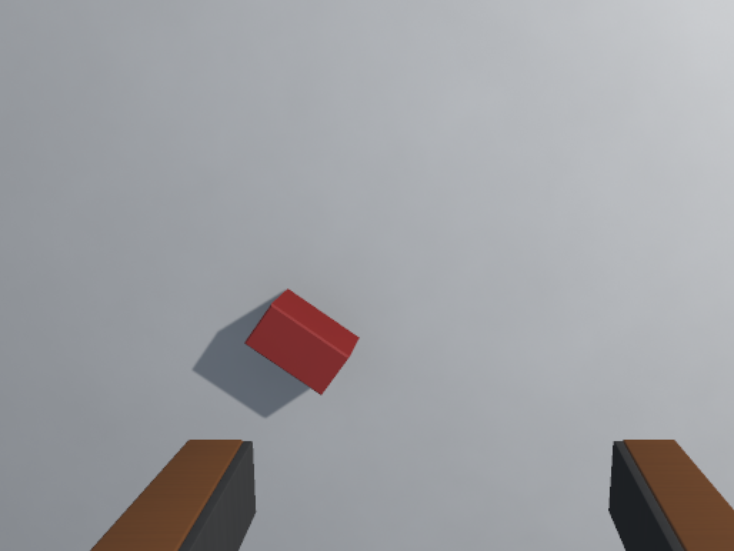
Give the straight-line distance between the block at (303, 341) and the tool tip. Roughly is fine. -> Looks like 22 centimeters.
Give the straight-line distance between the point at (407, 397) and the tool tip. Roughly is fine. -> Looks like 25 centimeters.
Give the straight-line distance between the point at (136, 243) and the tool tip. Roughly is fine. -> Looks like 29 centimeters.
